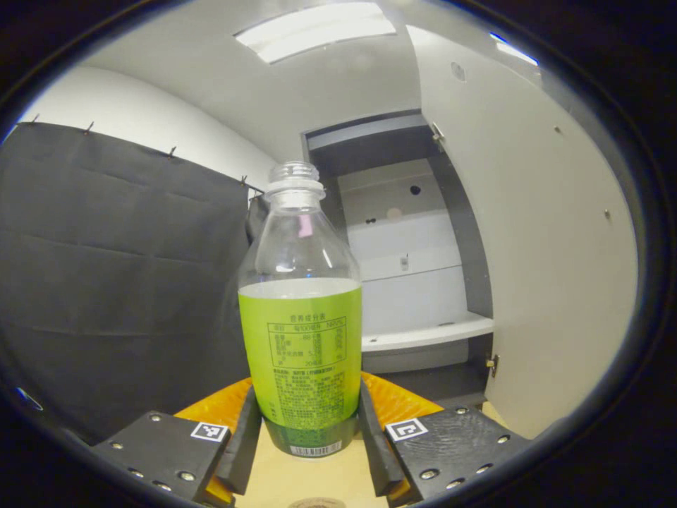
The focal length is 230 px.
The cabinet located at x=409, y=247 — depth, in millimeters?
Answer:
approximately 740 mm
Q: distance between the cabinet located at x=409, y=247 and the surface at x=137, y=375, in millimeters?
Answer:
approximately 1226 mm
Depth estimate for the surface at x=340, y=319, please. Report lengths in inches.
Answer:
approximately 3.6 in
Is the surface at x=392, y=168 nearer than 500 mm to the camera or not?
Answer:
nope
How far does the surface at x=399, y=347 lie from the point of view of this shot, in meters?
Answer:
approximately 0.418 m
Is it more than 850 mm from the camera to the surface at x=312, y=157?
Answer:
nope
